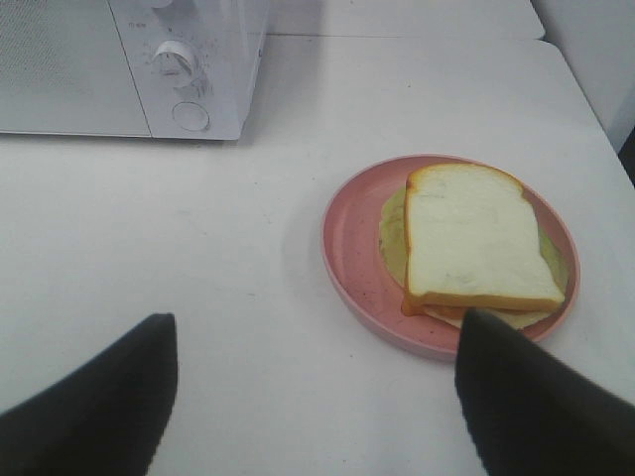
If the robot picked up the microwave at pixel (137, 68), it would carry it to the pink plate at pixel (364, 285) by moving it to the right in the frame.
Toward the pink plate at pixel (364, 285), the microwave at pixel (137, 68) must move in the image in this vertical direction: down.
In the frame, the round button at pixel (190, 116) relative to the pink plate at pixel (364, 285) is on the left.
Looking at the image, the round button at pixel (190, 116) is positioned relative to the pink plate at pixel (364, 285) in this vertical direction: up.
